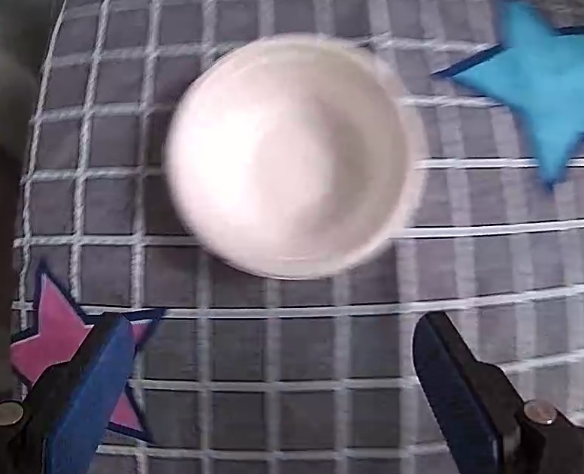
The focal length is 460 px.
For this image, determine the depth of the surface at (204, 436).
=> approx. 24.5 centimetres
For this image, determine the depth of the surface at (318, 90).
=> approx. 25.7 centimetres
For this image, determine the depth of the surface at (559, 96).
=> approx. 27.4 centimetres
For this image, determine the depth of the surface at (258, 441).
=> approx. 24.4 centimetres
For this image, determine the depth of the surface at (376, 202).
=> approx. 24.4 centimetres
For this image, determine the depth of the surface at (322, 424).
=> approx. 24.5 centimetres
